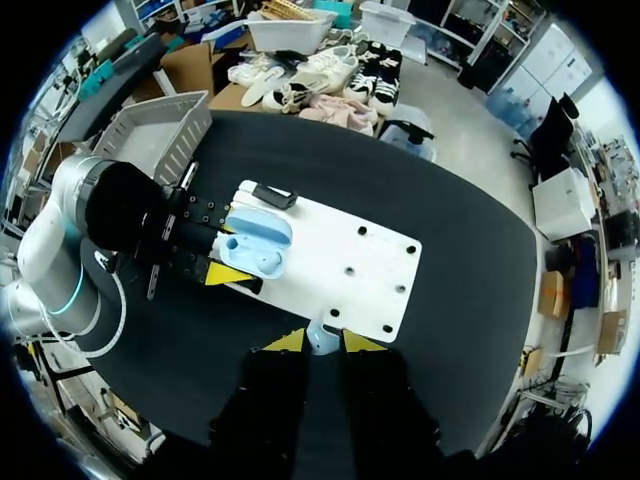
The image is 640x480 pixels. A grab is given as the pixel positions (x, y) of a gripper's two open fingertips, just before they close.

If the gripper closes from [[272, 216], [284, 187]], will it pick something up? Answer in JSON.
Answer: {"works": true}

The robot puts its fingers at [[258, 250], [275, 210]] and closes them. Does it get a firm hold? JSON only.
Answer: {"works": false, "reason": "misses"}

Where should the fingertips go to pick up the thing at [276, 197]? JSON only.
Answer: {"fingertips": [[270, 213], [282, 189]]}

